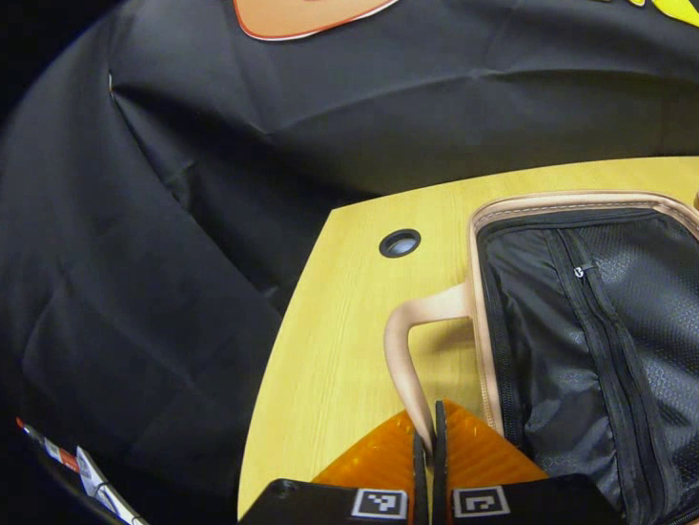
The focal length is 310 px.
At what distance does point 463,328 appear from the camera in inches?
8.77

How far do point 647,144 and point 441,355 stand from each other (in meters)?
0.483

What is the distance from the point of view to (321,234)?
447 millimetres

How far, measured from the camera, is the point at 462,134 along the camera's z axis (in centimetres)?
35.7

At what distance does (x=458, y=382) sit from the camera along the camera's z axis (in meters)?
0.192

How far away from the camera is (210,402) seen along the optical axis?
0.464 m

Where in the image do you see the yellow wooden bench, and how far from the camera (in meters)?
[339, 351], 0.267 meters

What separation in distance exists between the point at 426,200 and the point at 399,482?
390mm

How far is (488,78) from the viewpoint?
0.948 ft

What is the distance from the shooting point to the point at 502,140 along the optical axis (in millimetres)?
348

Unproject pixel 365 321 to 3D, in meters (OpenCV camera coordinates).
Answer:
(0.014, 0.063, 0.283)

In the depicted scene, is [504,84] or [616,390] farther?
[504,84]

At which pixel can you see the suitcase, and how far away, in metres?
(645, 351), 0.112 metres

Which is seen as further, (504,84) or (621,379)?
(504,84)

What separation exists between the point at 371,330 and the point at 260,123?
0.366 metres

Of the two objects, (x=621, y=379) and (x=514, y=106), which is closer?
(x=621, y=379)

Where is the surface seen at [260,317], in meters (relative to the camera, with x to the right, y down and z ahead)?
(-0.171, 0.111, 0.545)

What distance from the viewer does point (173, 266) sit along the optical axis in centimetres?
42.7

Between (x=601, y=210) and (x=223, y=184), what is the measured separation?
526 mm
